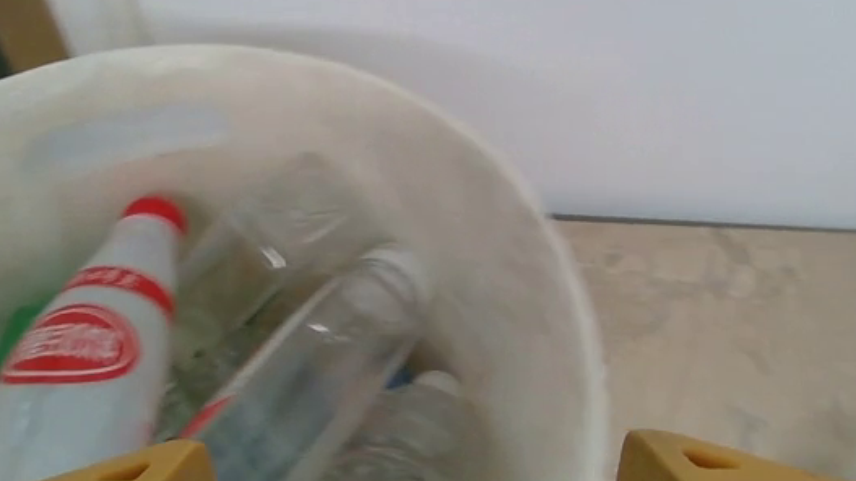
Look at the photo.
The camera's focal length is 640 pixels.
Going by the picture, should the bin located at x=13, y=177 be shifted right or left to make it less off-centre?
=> right
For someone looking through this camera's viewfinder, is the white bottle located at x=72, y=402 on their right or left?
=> left
